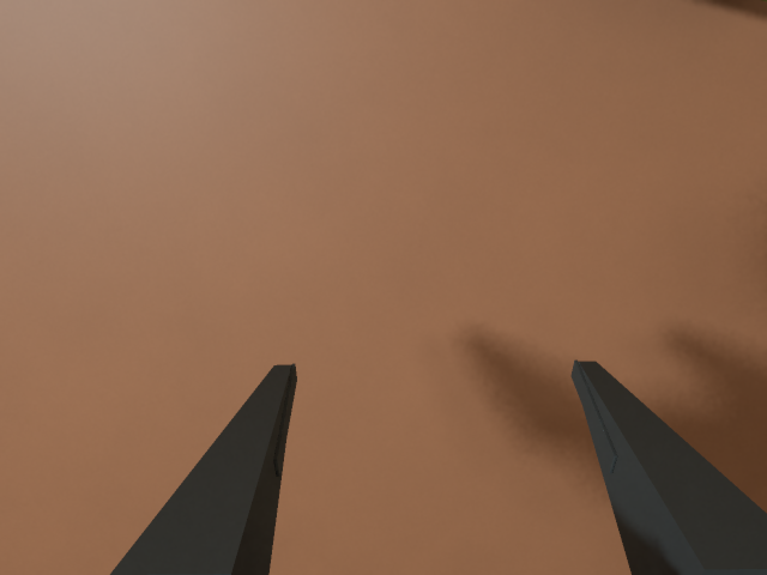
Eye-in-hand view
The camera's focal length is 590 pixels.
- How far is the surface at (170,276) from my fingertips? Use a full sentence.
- The distance from the fingertips to the surface at (170,276) is 10.8 cm.
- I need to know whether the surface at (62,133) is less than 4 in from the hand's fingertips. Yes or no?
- no
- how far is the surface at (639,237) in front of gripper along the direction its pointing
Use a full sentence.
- The along-axis distance from the fingertips to the surface at (639,237) works out to 6.5 cm.
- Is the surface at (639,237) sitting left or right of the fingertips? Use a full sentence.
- To center on the surface at (639,237), the arm must translate right.
